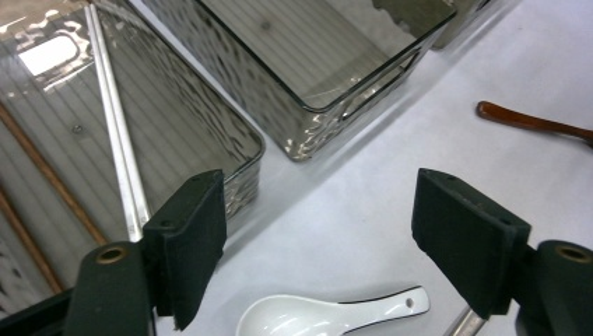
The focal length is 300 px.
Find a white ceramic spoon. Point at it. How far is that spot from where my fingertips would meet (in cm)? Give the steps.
Where the fingertips would meet: pixel (322, 188), depth ≈ 11.4 cm
White ceramic spoon: pixel (283, 315), depth ≈ 19.6 cm
Ahead = object depth − fingertip depth = 19.6 − 11.4 = 8.2 cm
Right of the fingertips ≈ -1.8 cm
Down from the fingertips ≈ 8.8 cm
Distance = √(ahead² + right² + down²) = √(8.2² + (-1.8)² + 8.8²) = 12.2 cm
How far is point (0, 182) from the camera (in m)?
0.208
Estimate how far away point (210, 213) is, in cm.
8.5
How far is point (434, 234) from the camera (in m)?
0.090
